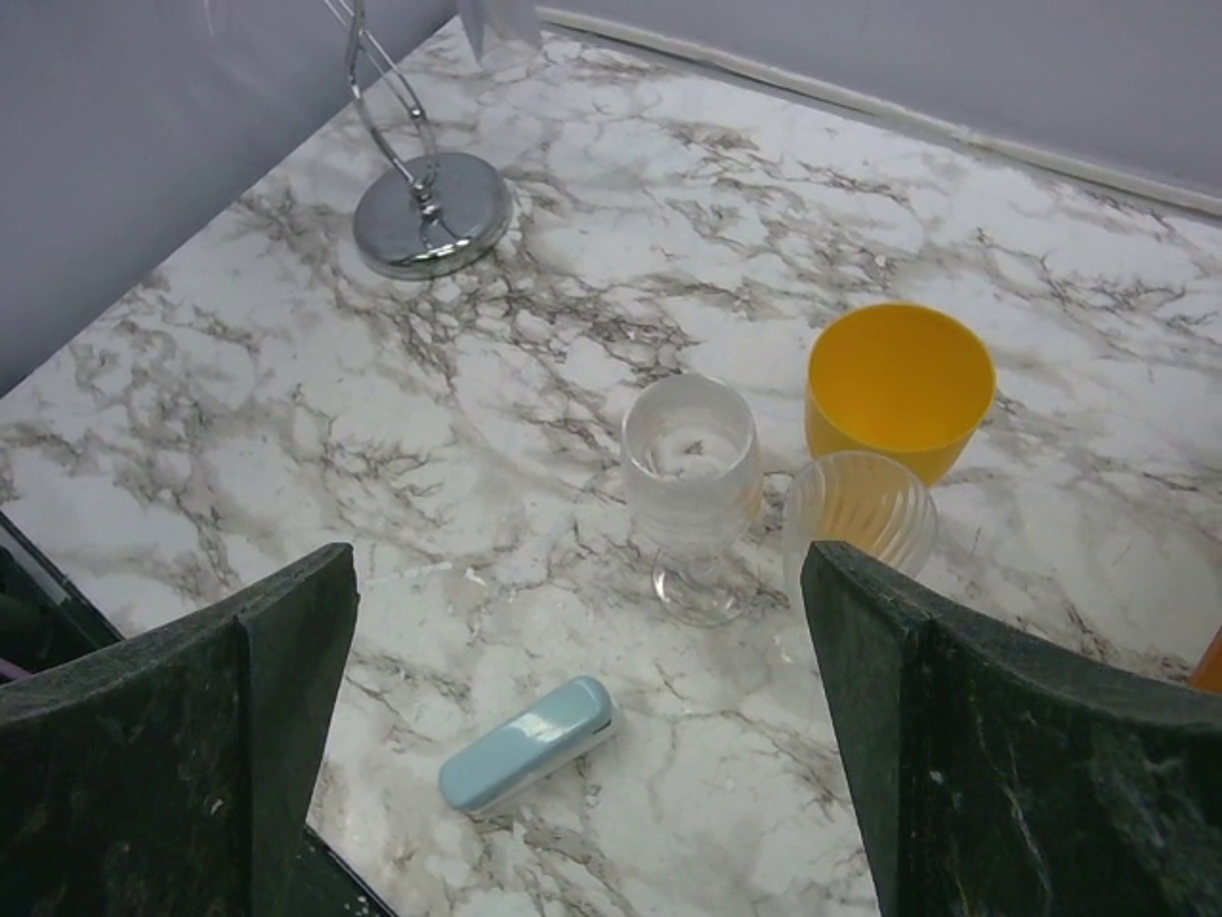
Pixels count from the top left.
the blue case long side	0.11 m.
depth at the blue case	0.40 m.
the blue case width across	0.04 m.
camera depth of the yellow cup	0.38 m.
